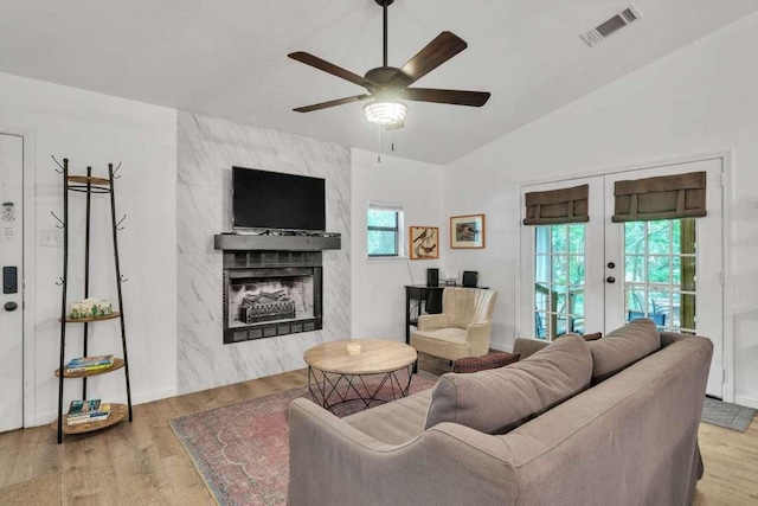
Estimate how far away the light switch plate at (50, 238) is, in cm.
297.3
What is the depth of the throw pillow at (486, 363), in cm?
181.1
